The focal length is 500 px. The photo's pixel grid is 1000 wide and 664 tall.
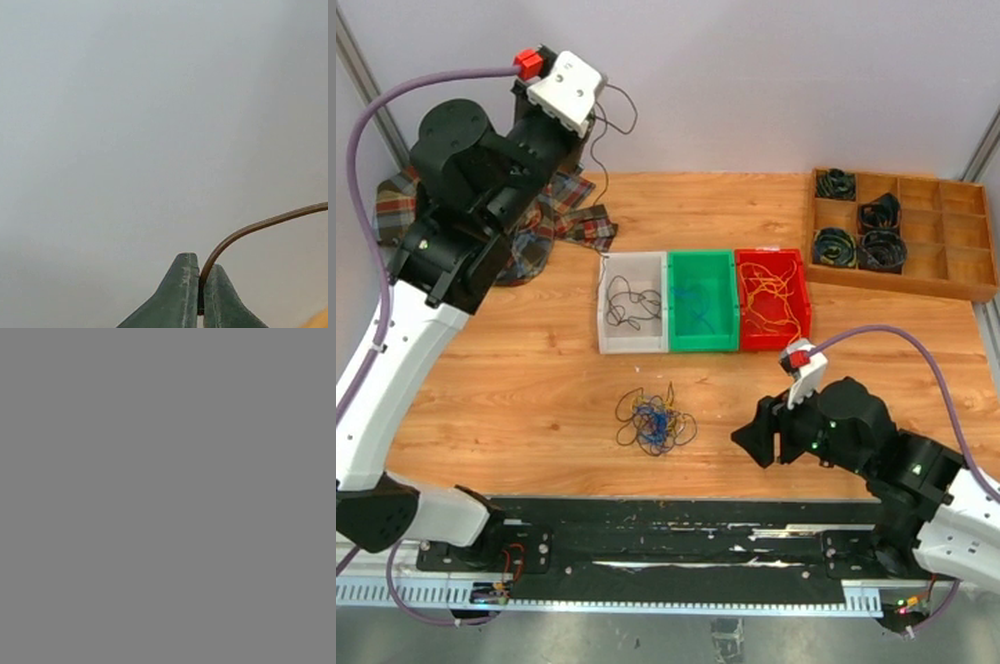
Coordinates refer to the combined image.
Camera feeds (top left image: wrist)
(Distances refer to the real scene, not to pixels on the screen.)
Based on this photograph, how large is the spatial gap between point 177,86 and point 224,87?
5.6 cm

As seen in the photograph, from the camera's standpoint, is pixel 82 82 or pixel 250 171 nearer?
pixel 82 82

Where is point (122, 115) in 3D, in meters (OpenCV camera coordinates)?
(-0.043, -0.051, 0.543)

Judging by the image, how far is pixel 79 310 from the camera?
61.1 cm

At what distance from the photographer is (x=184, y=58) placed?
54.1 cm

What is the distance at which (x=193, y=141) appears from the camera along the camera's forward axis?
22.75 inches

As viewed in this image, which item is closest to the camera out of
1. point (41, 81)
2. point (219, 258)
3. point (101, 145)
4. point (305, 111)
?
point (41, 81)

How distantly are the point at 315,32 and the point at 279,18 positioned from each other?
52 millimetres

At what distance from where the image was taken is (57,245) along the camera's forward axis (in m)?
0.573

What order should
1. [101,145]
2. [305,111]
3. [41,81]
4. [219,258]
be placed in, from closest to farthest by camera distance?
[41,81] < [101,145] < [305,111] < [219,258]

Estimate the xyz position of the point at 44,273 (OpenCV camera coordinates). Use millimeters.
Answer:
(-139, 128, 580)

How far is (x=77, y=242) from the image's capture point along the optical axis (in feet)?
1.899

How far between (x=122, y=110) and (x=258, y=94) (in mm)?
162

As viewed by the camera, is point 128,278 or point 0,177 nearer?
point 0,177

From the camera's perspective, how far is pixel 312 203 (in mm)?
661

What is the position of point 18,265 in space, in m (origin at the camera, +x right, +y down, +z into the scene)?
(-0.163, 0.116, 0.567)

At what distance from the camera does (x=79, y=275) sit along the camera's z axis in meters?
0.595

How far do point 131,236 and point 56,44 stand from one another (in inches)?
9.19

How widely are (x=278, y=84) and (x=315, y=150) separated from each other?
0.110 meters

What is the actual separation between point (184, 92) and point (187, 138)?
0.053 metres

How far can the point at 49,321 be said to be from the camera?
1.985 feet

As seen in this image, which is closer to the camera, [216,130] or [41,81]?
[41,81]

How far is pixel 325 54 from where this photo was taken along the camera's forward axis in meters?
0.588
